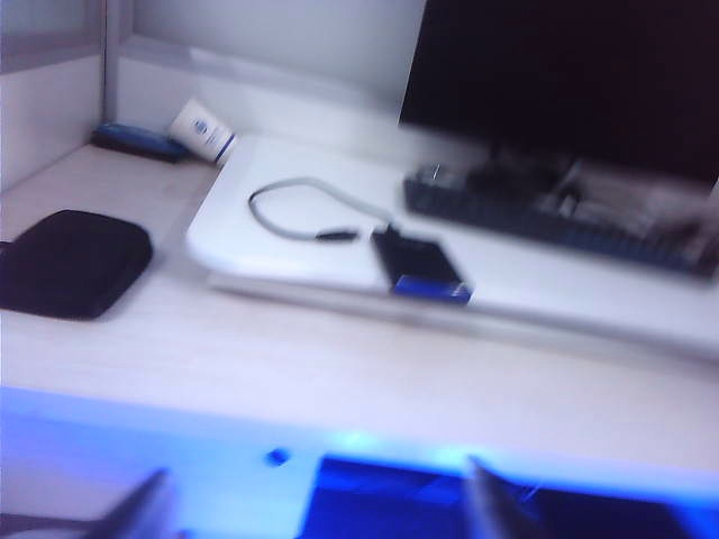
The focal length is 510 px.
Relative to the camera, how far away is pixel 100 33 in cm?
76.3

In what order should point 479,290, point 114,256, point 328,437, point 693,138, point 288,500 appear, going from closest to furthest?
point 328,437 < point 114,256 < point 479,290 < point 288,500 < point 693,138

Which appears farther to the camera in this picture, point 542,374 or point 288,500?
point 288,500

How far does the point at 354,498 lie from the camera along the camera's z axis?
1.254m

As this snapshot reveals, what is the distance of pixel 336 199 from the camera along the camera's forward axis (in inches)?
25.71

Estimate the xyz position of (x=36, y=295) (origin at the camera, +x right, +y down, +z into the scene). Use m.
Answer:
(-0.257, 0.019, 0.396)

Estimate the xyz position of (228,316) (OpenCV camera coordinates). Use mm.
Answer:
(-130, 42, 471)

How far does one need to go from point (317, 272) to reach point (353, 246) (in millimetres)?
73

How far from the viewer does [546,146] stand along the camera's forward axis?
2.647ft

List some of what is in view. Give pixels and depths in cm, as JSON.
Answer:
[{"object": "white paper cup", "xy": [203, 128], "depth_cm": 78.5}]

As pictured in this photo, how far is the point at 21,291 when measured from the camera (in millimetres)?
395

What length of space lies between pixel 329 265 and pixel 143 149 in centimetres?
46.0

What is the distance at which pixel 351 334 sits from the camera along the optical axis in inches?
19.50

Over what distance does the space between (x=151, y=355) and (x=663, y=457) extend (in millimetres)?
443

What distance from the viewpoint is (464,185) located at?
86.6 cm

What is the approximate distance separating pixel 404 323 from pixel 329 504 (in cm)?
85.9

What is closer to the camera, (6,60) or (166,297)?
(166,297)

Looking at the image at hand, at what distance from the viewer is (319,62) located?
0.833 metres
